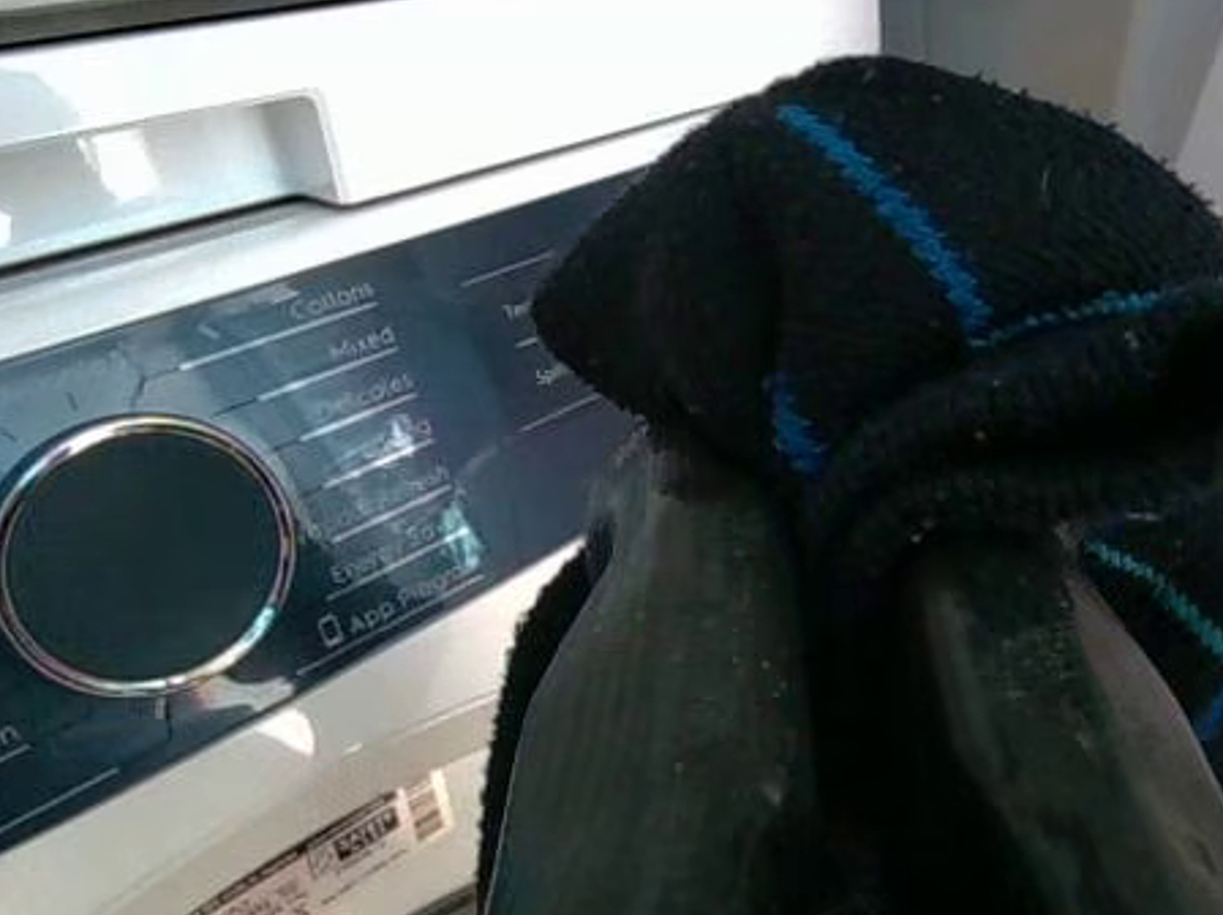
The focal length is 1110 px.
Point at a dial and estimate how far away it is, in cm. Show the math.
Location: (140, 559)
Edge pixels: (137, 415), (137, 695)
Span in the image = 695 - 415 = 280 px
Real span ≈ 5.5 cm
Distance = focal length * real span / span in the image = 1110 * 5.5 / 280 = 21.8 cm
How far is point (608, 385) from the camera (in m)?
0.095
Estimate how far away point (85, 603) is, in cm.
20.9
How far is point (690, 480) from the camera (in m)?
0.073
